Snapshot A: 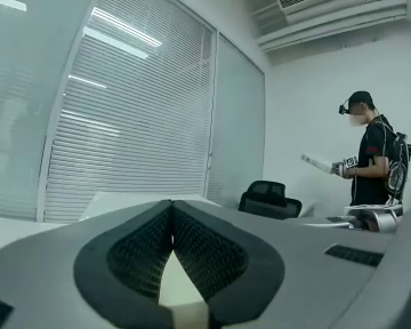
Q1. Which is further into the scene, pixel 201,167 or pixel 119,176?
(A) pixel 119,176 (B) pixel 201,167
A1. B

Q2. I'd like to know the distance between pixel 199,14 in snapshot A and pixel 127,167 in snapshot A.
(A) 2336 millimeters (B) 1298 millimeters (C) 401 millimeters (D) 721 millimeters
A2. B

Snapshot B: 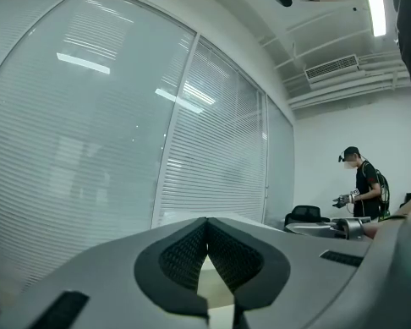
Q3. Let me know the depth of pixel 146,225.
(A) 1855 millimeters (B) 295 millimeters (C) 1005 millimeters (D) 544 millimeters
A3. D

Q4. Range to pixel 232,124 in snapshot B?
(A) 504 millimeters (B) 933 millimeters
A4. B

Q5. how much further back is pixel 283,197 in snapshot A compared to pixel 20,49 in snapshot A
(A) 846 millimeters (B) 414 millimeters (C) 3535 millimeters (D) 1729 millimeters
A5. A

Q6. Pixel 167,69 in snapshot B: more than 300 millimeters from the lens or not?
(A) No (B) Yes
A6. B

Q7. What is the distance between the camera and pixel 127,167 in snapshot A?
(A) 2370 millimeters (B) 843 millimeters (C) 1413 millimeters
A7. B

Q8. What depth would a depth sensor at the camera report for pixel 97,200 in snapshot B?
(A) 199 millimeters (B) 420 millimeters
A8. B

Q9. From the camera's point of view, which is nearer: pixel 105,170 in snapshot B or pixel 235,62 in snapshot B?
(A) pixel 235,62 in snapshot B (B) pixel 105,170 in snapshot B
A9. B

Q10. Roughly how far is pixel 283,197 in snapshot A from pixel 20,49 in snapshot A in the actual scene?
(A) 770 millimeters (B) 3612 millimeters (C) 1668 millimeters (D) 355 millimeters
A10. C

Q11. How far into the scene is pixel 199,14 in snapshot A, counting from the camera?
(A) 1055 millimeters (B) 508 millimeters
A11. A

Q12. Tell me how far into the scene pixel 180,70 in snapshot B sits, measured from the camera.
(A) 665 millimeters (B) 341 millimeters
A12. A

